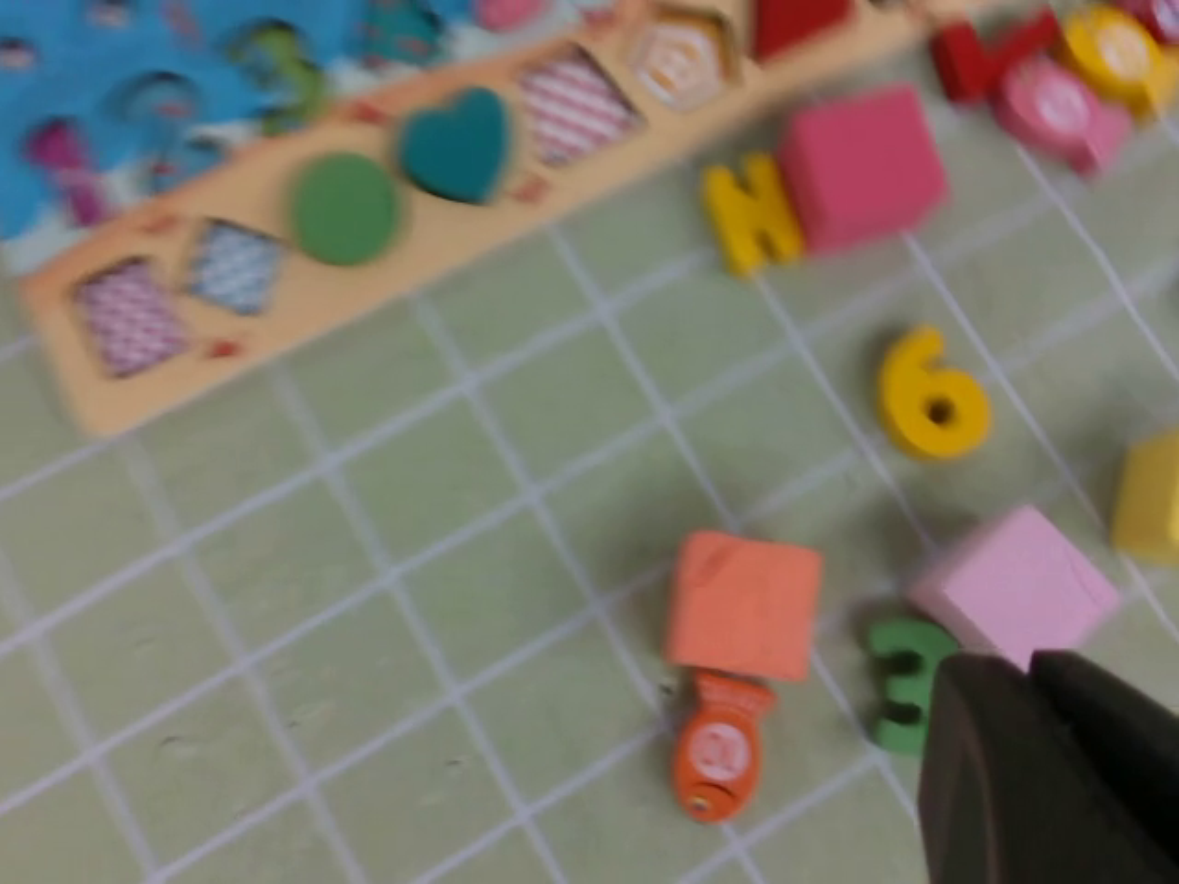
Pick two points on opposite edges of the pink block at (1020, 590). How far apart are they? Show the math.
Real span ≈ 4.1 cm
Edges: (965, 645), (1070, 541)
Span in the image = √((1070 − 965)² + (645 − 541)²) = 148 px
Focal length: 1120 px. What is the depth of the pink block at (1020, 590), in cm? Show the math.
Distance = focal length × real span ÷ span in the image = 1120 × 4.1 ÷ 148 = 31.0 cm
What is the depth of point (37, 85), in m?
0.370
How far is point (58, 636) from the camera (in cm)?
33.2
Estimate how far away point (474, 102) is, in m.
0.366
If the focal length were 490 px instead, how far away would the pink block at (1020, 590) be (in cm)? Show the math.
Distance = focal length × real span ÷ span in the image = 490 × 4.1 ÷ 148 = 13.6 cm
